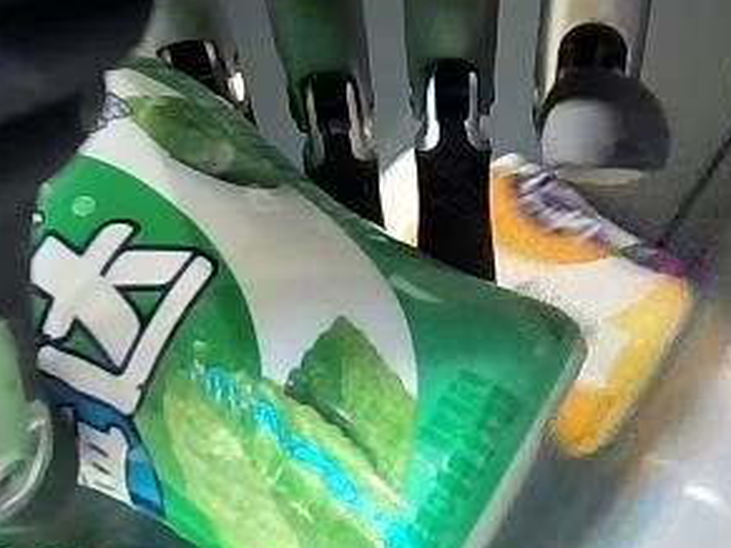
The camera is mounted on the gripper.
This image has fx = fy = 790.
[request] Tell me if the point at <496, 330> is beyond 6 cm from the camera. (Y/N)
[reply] Y.
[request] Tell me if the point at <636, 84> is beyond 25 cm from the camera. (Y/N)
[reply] N.
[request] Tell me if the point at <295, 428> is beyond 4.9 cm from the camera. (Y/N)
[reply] Y.
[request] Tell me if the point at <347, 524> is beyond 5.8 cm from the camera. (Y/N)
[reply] Y.
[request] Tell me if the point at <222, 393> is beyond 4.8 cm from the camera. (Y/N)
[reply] Y.
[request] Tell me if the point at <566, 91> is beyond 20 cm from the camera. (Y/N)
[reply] N.
